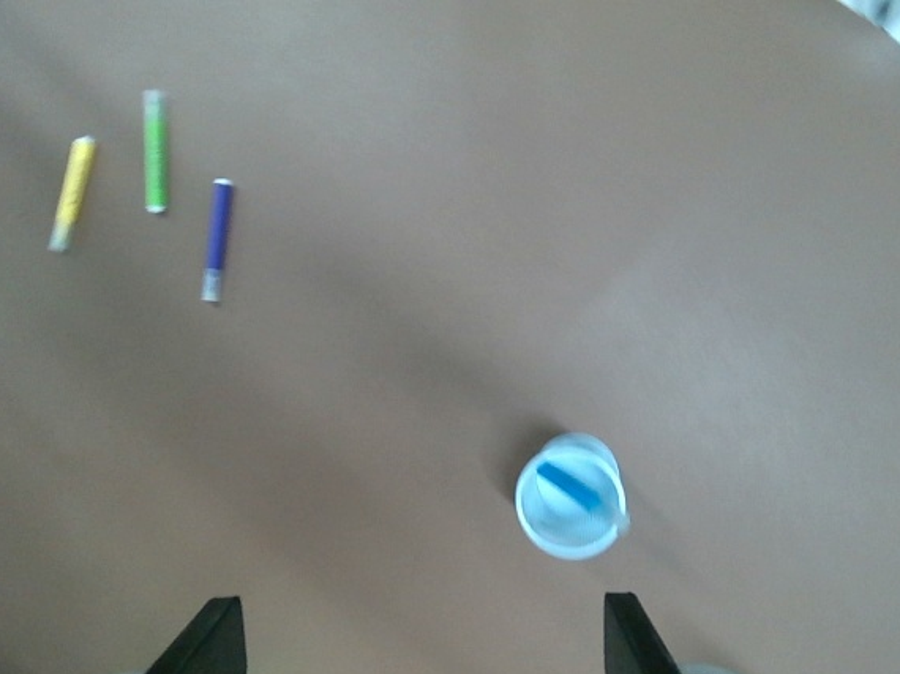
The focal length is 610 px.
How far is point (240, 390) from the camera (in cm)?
67.2
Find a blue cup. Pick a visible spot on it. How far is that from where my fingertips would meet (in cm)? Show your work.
Where the fingertips would meet: at (424, 603), depth ~ 16.4 cm
Blue cup: at (572, 496), depth ~ 58.1 cm
Forward = object depth - fingertip depth = 58.1 - 16.4 = 41.7 cm
Right of the fingertips ~ 11.3 cm
Down from the fingertips ~ 5.0 cm
Total distance = sqrt(forward**2 + right**2 + down**2) = sqrt(41.7**2 + 11.3**2 + 5.0**2) = 43.5 cm
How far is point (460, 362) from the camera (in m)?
0.615
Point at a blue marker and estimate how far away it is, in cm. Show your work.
Position in the image: (220, 188)
Edge pixels: (210, 302), (224, 178)
Size in pixels = sqrt((224 - 210)**2 + (302 - 178)**2) = 125 px
Physical size ~ 13.4 cm
Depth = focal length * physical size / size in pixels = 610 * 13.4 / 125 = 65.4 cm
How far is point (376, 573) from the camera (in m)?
0.647
